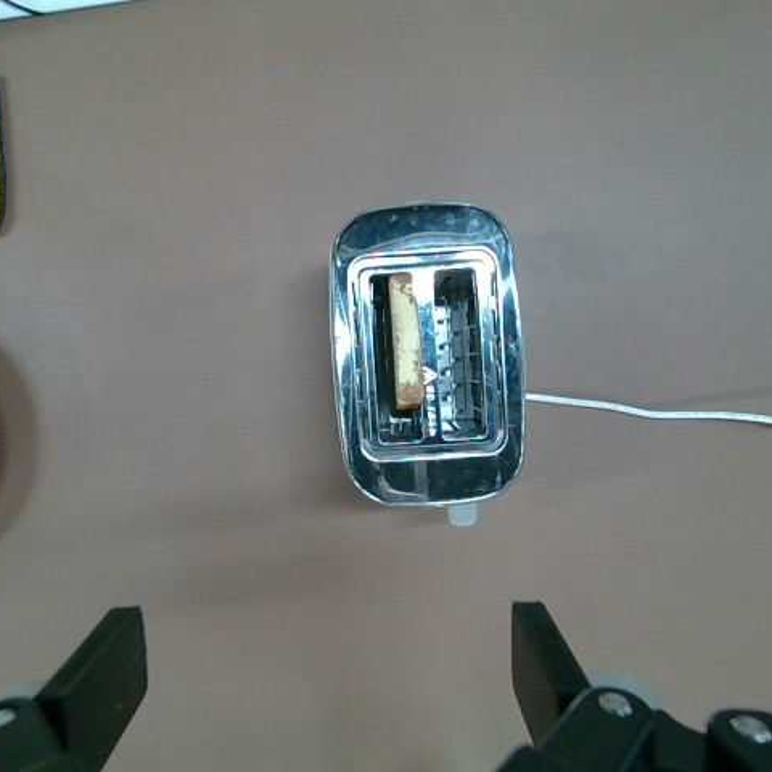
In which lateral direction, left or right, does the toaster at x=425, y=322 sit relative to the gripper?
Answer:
right
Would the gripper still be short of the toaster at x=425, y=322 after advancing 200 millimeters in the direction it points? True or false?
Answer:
True
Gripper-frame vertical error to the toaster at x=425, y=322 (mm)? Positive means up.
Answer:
73
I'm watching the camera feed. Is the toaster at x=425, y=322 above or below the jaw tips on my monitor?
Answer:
Above
